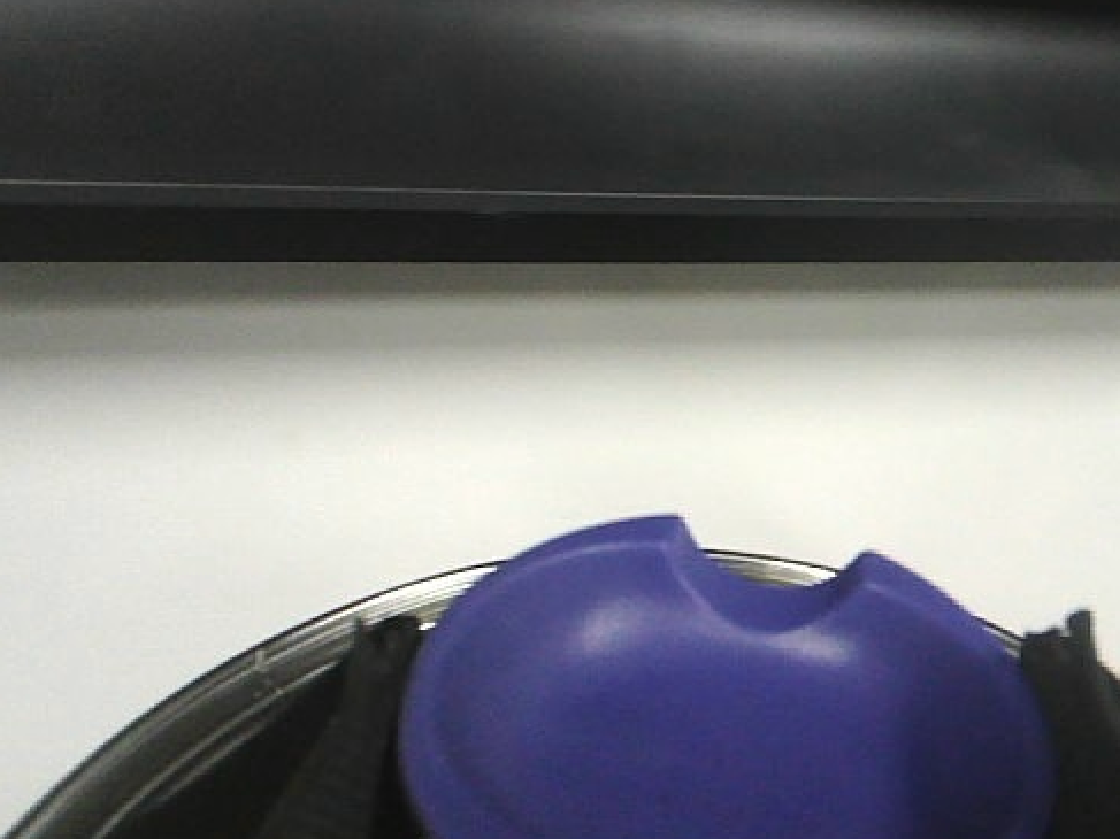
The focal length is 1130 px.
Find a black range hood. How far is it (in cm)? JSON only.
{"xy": [302, 65], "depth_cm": 32.6}
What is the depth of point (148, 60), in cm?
31.3
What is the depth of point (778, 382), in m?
0.449
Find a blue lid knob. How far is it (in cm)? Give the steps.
Pixel: (695, 771)
Opposite edges: (401, 748), (1047, 748)
Apparent size = 1047 - 401 = 646 px
True size ≈ 5.8 cm
Distance = focal length × true size / apparent size = 1130 × 5.8 / 646 = 10.1 cm
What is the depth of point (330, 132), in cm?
32.4
